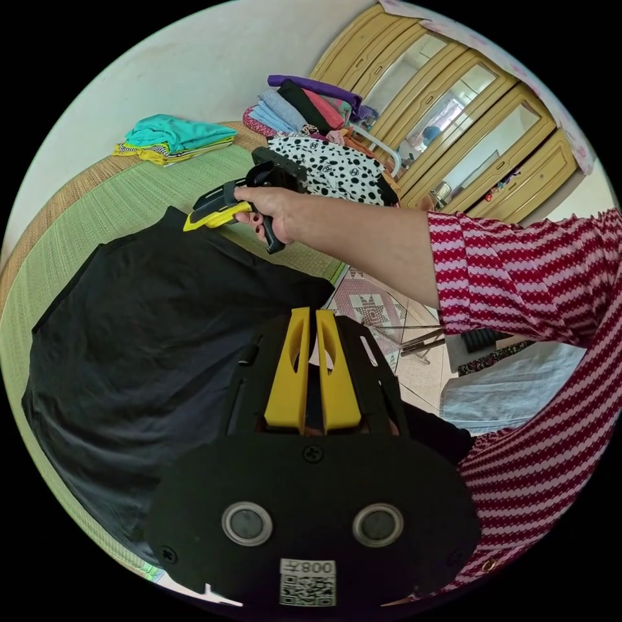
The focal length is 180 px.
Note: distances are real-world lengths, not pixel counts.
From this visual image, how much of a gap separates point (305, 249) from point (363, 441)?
1.140 feet

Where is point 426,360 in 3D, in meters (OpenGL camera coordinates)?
(0.836, -0.317, -1.170)

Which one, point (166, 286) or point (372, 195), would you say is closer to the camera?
point (166, 286)

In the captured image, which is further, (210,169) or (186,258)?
(210,169)

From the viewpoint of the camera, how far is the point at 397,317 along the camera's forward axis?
120.4 cm

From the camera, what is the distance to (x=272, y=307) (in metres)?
0.248

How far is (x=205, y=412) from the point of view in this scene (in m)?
0.171

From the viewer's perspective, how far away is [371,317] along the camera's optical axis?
109.3cm

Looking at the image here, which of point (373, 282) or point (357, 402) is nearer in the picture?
point (357, 402)

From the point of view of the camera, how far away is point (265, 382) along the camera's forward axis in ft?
0.242

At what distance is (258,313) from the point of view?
0.237 metres

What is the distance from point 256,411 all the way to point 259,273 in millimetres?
225

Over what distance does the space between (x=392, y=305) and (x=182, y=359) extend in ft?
4.186

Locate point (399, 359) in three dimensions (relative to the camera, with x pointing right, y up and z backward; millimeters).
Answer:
(549, -266, -1069)

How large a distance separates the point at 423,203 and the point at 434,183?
6.99 inches

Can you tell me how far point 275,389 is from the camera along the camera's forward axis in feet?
0.234

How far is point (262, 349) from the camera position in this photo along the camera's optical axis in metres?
0.088
